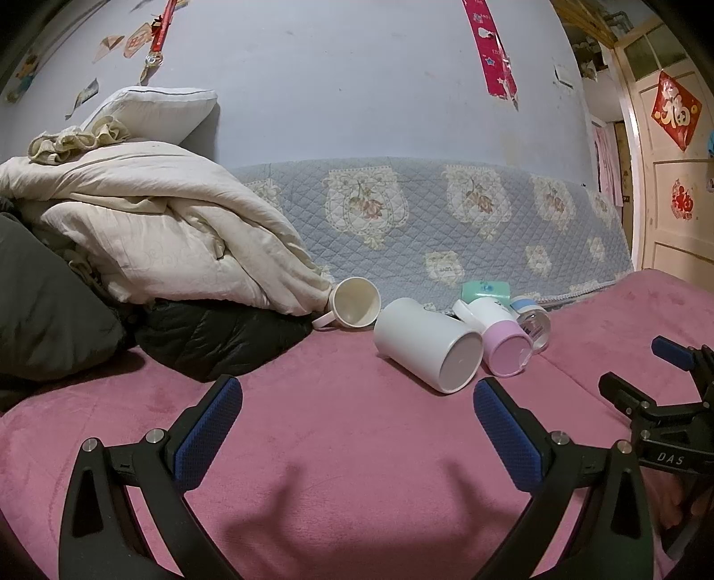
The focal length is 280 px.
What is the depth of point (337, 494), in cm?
14.9
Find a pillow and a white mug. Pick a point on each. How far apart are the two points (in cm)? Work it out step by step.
Pillow: at (155, 113), depth ≈ 34.7 cm
White mug: at (355, 300), depth ≈ 46.1 cm
Offset across the image ≈ 55.5 cm
Depth offset = 46.1 − 34.7 = 11.4 cm
Straight-line distance = √(offset across the image² + depth offset²) = √(55.5² + 11.4²) = 56.7 cm
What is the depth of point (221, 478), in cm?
15.0
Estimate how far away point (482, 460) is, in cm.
17.0
